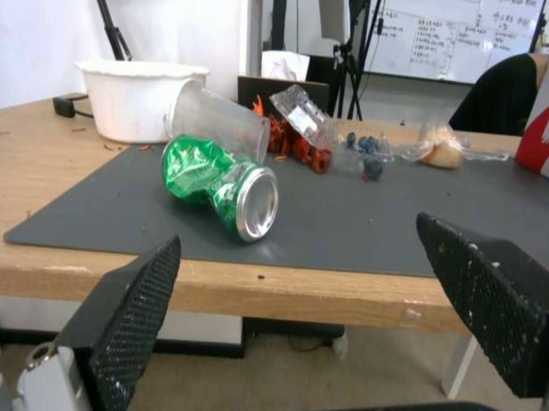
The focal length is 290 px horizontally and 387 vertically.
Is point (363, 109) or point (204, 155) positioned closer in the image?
point (204, 155)

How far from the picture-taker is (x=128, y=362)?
0.077 metres

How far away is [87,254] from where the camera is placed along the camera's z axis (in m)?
0.239

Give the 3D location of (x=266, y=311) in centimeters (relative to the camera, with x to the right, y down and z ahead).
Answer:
(-0.7, 6.4, 22.9)

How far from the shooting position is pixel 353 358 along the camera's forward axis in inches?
47.03

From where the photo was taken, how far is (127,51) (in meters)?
0.646

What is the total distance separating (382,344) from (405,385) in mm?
169

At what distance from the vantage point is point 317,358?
3.870ft

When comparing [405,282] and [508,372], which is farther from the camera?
[405,282]

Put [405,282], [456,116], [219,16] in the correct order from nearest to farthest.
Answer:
[405,282]
[219,16]
[456,116]

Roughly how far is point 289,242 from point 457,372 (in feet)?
3.657

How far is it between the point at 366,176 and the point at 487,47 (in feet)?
9.019

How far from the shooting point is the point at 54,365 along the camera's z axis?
0.197 feet

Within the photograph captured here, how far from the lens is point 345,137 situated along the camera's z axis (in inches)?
26.73

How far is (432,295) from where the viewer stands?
0.233m

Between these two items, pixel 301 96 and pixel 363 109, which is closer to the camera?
pixel 301 96

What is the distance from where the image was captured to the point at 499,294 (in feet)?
0.249

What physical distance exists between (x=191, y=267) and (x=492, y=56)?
3091 millimetres

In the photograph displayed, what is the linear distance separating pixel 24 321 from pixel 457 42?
10.361 feet

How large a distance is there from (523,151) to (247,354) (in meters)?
1.018

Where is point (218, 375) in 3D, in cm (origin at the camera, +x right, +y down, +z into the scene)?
(-21.8, 49.4, 109.1)

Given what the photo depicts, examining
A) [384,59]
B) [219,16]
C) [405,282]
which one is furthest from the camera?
[384,59]

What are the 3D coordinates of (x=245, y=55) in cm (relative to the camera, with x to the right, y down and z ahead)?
(-8.1, -31.2, 78.7)
